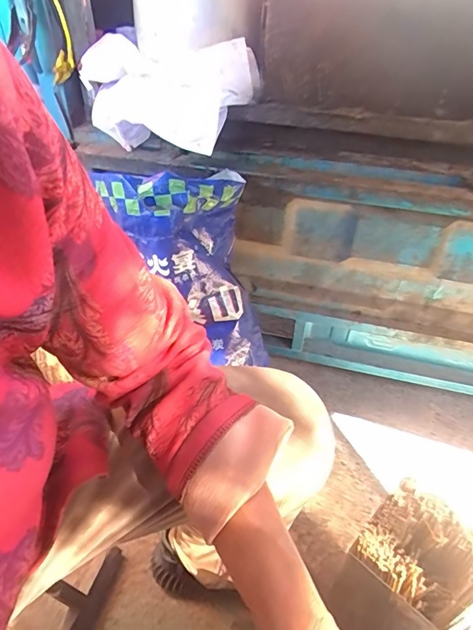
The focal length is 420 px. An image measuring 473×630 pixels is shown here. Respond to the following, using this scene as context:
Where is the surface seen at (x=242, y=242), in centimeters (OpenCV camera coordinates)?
(1.1, -14.1, 81.3)

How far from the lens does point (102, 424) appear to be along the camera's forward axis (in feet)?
1.245

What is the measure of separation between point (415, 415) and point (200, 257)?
2.272 ft

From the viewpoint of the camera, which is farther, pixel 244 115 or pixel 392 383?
pixel 392 383

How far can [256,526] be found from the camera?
266 millimetres

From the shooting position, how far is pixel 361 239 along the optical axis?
30.10 inches

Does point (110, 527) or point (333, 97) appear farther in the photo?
point (333, 97)

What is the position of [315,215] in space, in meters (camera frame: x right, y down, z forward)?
(0.142, -0.179, 0.750)

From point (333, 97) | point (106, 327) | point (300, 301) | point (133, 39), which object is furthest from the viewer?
point (300, 301)

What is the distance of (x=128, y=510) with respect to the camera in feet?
1.198

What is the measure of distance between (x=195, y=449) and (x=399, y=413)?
85.5 centimetres

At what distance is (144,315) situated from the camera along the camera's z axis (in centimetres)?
29.4

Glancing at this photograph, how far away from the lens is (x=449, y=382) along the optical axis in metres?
0.943

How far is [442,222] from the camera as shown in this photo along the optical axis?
2.290 feet

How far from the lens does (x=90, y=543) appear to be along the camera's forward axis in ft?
1.191

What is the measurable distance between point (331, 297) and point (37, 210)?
2.440ft

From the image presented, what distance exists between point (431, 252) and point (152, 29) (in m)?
0.581

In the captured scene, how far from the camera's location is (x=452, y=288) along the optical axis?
31.93 inches

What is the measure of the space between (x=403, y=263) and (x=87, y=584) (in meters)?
0.776

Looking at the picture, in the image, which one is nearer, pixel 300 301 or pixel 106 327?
pixel 106 327

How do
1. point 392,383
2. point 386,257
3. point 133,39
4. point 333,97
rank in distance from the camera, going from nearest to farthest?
point 333,97 → point 133,39 → point 386,257 → point 392,383

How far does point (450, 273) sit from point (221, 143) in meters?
0.487

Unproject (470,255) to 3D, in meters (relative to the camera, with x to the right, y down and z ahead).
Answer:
(0.424, -0.107, 0.754)
